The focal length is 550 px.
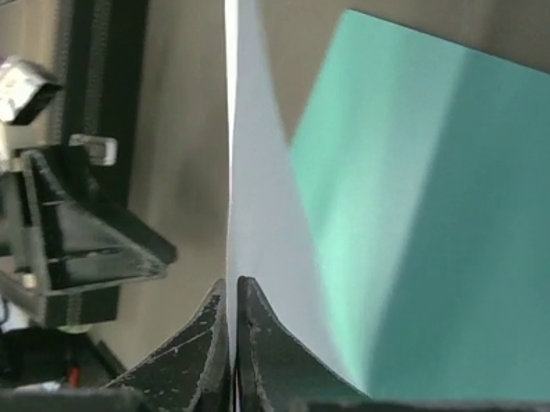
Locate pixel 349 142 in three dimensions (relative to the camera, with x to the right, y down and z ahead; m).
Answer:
(0.047, -0.041, 0.353)

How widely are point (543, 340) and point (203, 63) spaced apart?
32.7 centimetres

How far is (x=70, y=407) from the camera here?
0.107 feet

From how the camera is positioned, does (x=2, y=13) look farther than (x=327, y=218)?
Yes

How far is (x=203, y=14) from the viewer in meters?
0.461

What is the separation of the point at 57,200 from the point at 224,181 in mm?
132

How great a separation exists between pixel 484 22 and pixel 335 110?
0.104 metres

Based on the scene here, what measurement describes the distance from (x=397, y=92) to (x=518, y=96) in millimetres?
71

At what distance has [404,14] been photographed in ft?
1.079

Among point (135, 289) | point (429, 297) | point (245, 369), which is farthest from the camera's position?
point (135, 289)

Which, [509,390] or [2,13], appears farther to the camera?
[2,13]

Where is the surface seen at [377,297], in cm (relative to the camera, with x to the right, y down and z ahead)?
(6.2, 5.6, 33.4)

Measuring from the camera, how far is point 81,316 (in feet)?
1.689

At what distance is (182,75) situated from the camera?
477mm

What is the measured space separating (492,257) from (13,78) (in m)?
0.321

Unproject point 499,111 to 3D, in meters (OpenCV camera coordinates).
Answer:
(0.116, -0.049, 0.287)

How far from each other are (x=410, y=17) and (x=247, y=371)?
0.290 m

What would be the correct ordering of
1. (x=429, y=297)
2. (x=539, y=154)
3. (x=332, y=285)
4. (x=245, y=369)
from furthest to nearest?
1. (x=332, y=285)
2. (x=429, y=297)
3. (x=539, y=154)
4. (x=245, y=369)

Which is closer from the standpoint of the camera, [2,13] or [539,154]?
[539,154]

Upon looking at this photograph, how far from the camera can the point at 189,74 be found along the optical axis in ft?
1.545

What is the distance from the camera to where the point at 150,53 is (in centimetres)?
51.3

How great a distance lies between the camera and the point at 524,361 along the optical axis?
0.896 ft

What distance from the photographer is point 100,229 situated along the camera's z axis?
0.370 meters
